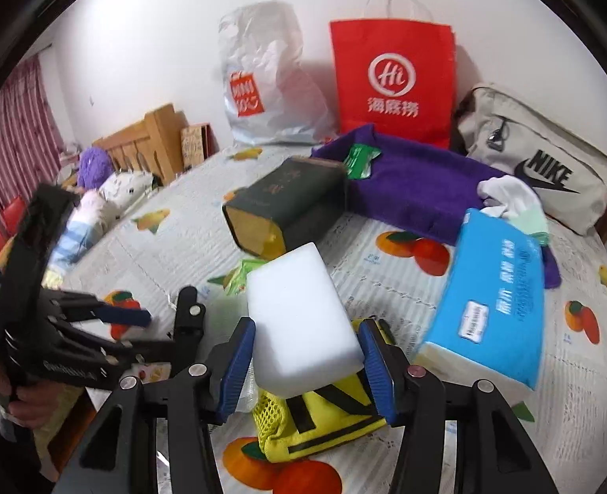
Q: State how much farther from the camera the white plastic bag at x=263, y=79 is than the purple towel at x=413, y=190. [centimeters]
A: About 6.0 cm.
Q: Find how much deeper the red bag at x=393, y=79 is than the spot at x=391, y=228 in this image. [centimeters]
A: About 7.4 cm.
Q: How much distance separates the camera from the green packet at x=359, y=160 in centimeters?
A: About 37.7 cm.
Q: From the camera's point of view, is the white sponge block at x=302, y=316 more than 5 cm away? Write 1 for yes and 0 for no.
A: 1
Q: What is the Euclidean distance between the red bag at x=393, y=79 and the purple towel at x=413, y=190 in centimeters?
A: About 22.4 cm.
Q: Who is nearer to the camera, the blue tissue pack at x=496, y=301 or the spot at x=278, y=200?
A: The blue tissue pack at x=496, y=301.
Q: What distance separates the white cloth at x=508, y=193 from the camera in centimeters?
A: About 21.9 cm.
